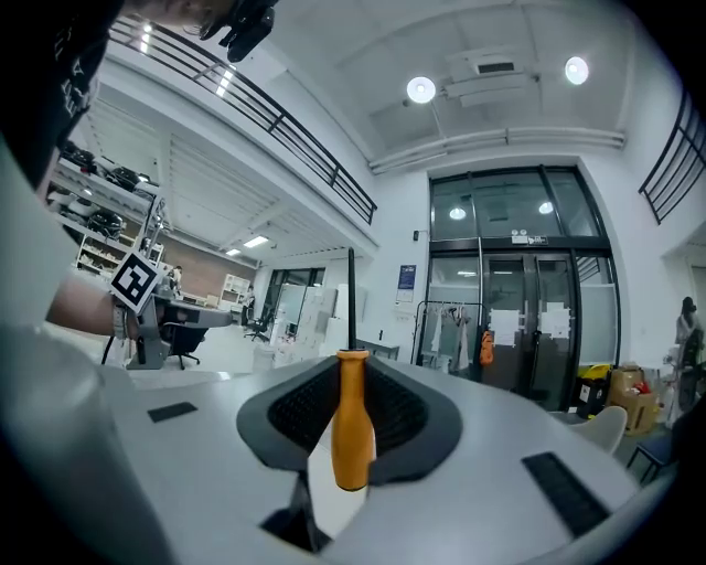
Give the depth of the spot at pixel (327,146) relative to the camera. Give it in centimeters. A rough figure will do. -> 270 centimeters
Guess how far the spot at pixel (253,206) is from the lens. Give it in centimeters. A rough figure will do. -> 266 centimeters
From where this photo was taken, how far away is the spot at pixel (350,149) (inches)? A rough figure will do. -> 129 inches
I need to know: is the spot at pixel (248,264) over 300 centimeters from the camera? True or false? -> true
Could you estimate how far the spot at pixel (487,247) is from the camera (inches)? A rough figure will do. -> 94 inches
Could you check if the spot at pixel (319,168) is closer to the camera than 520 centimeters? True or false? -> true
